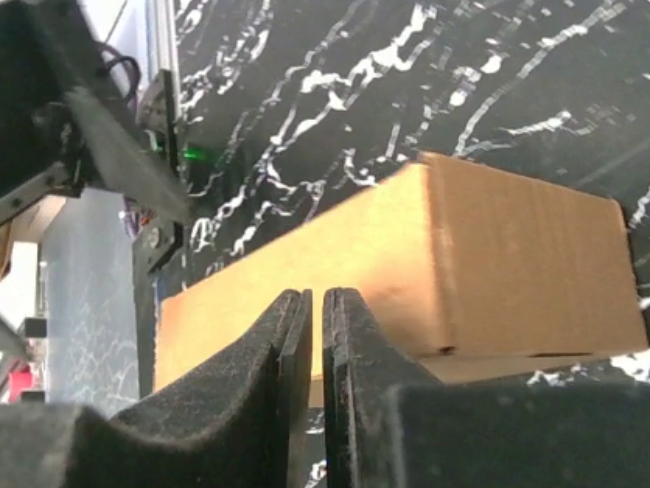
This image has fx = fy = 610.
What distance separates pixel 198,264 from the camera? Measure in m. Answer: 0.484 metres
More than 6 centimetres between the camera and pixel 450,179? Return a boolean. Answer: true
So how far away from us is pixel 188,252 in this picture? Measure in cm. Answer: 51.4 centimetres
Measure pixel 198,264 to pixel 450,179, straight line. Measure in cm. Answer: 35.5 centimetres
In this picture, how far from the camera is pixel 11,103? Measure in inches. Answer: 11.4 inches
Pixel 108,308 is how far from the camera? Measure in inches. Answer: 26.3 inches
